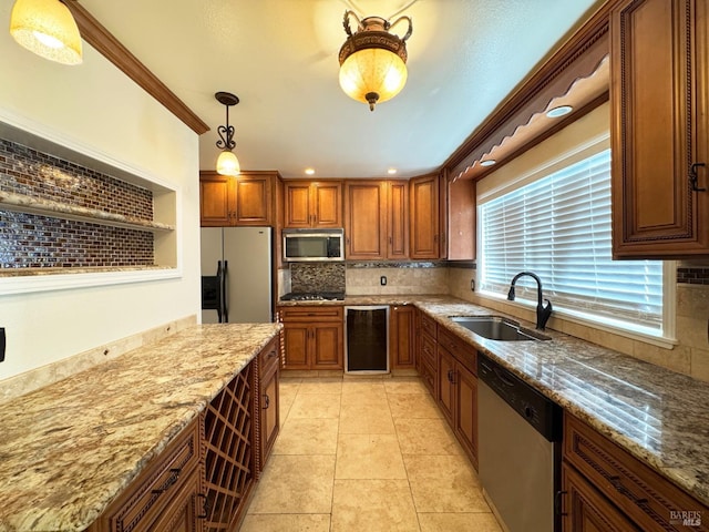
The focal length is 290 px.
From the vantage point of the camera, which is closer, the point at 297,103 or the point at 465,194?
the point at 297,103

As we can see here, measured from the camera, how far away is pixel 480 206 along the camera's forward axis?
324 cm

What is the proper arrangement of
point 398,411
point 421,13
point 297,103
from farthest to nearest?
point 398,411 > point 297,103 > point 421,13

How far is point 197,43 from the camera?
139 cm

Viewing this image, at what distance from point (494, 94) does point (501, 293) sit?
1.76 m

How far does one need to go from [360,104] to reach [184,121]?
4.17ft

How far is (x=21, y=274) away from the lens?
106cm

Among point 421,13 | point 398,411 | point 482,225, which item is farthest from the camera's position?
point 482,225

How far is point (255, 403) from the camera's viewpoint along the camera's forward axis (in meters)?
1.70

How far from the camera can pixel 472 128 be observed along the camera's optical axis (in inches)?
92.0

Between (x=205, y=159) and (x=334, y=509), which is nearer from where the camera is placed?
(x=334, y=509)

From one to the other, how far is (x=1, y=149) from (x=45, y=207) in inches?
10.8

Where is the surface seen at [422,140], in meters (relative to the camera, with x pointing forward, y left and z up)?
(2.54, -0.61, 1.12)

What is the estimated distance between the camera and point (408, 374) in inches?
138

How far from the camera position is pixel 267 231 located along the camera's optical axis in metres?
3.28

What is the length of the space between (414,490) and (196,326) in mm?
1834

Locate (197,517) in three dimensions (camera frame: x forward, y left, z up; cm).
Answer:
(103, 56, -90)

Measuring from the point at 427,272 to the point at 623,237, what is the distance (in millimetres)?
2914

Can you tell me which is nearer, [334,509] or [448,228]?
[334,509]

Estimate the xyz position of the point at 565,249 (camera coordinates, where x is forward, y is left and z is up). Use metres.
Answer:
(1.95, -1.44, 0.11)

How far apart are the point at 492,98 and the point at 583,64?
1.94 feet

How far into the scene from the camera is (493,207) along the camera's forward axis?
9.77 feet

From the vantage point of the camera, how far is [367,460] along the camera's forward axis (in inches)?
79.5
